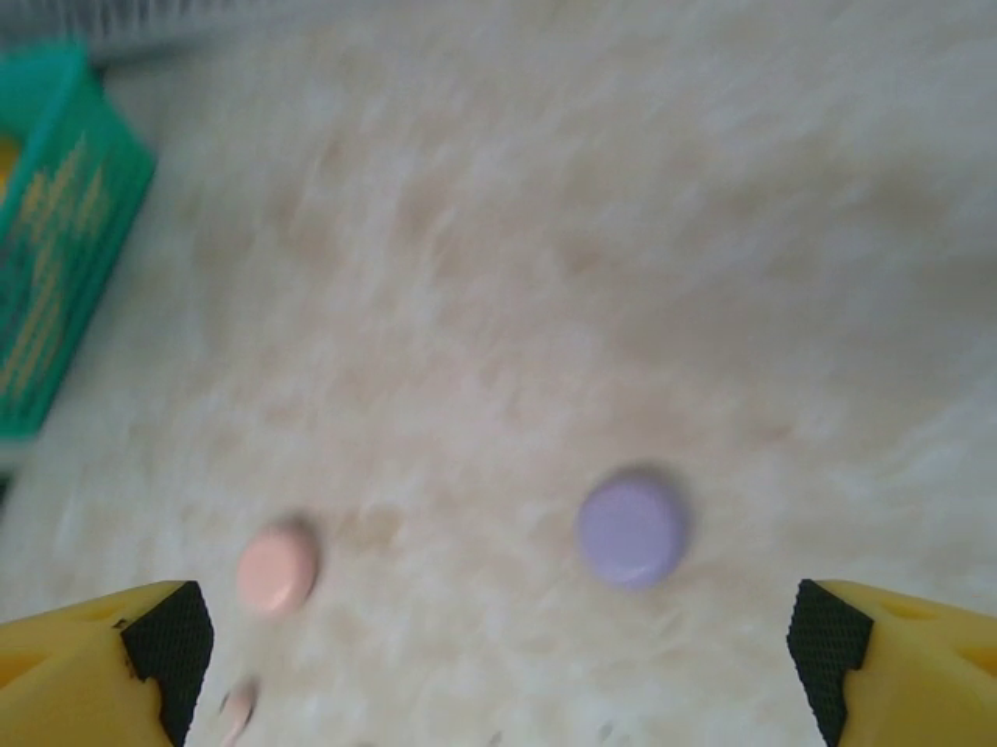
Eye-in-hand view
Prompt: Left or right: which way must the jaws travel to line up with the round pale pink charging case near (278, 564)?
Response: left

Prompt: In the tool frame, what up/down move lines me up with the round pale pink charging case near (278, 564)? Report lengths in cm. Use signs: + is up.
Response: -17.5

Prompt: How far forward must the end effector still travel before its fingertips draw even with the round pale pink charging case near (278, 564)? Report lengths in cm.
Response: 20.1

